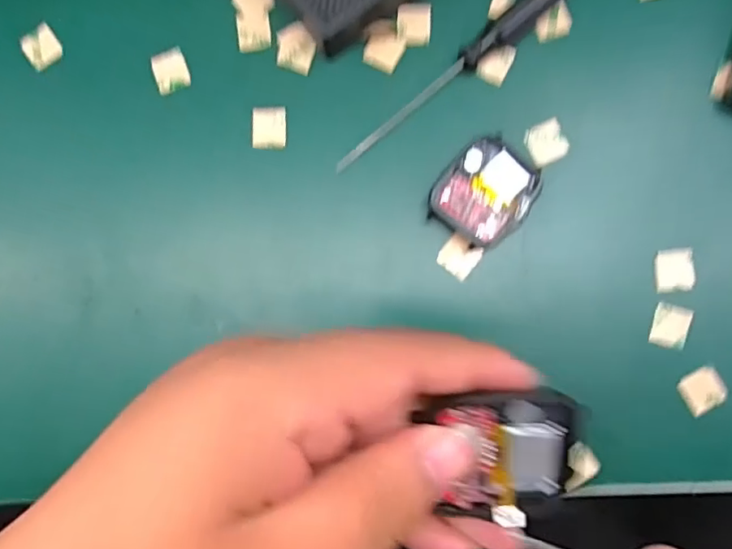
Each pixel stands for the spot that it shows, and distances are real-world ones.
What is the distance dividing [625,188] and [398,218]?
102 millimetres

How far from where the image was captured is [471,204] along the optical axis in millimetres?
249

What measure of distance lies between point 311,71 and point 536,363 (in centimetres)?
16.8

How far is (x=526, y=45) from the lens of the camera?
260 millimetres

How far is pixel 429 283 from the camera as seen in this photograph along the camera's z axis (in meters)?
0.254

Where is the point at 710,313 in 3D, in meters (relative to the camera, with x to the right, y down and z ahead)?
(0.150, 0.017, 0.248)

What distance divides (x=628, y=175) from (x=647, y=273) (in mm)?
45

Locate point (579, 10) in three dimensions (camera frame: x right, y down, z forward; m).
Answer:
(0.099, -0.123, 0.260)

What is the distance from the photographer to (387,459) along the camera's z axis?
5.63 inches

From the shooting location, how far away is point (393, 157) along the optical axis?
0.258 metres

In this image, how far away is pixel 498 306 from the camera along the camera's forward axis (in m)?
0.253

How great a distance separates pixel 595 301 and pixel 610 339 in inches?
0.70

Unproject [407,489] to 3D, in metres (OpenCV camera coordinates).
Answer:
(0.010, 0.053, 0.142)

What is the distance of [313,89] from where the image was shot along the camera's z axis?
10.37 inches

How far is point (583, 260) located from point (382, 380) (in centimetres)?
15.1

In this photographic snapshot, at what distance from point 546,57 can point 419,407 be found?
0.603 feet

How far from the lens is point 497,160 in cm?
24.8

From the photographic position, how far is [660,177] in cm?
25.2
